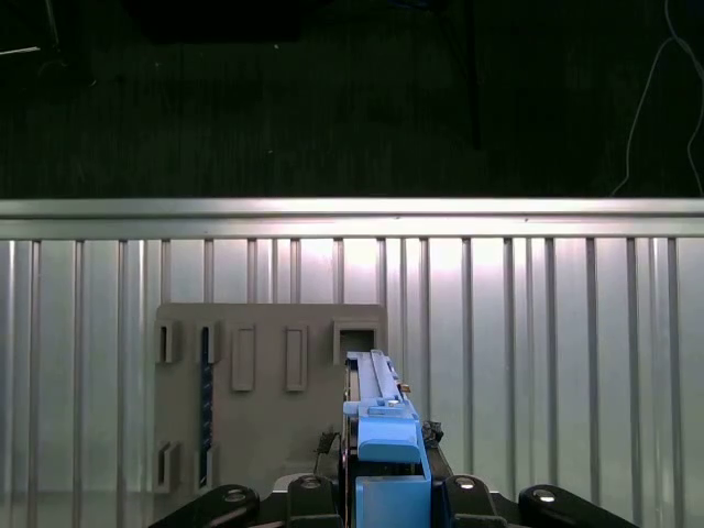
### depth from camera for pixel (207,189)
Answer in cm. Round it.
I'd say 120 cm.

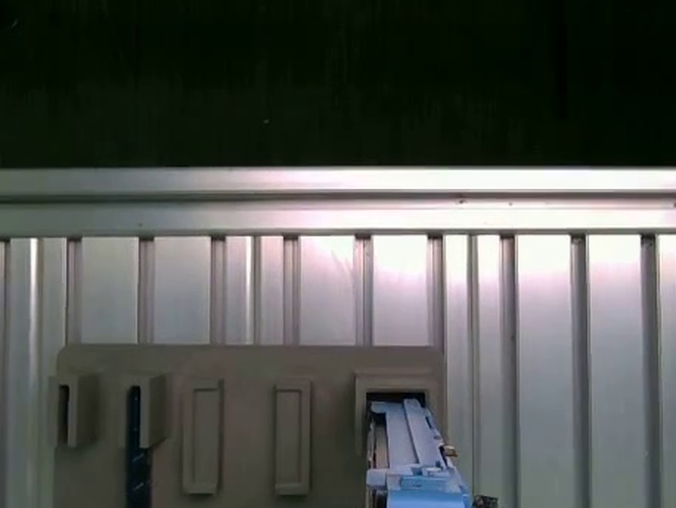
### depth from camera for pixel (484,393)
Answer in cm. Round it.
I'd say 31 cm.

